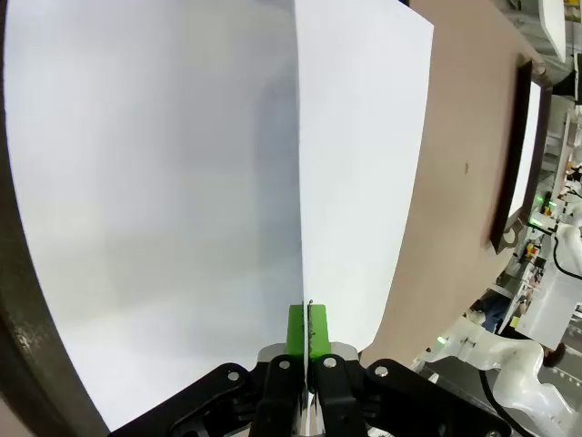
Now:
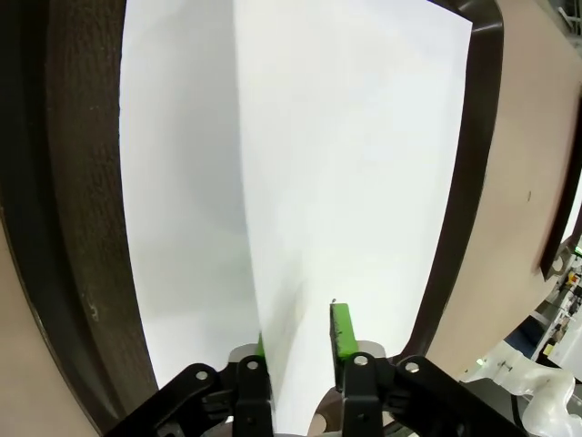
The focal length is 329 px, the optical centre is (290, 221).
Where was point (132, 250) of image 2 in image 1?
[31, 250]
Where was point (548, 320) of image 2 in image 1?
[511, 292]
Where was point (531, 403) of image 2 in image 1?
[500, 376]
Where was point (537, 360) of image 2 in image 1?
[502, 334]
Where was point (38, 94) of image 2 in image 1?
out of view
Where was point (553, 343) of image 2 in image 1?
[519, 315]
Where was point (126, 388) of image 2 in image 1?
[54, 391]
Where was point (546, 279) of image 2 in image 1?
[497, 251]
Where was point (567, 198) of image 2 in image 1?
[511, 170]
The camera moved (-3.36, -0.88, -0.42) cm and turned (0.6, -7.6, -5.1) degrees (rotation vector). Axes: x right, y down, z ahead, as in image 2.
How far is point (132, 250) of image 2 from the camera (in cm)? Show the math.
Match in image 1: (31, 250)
Lens distortion: too large to triangulate
Depth by eye ≈ 14.4 cm
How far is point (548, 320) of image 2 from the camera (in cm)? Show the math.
Match in image 1: (511, 292)
Lens distortion: too large to triangulate
Depth by eye ≈ 191.5 cm
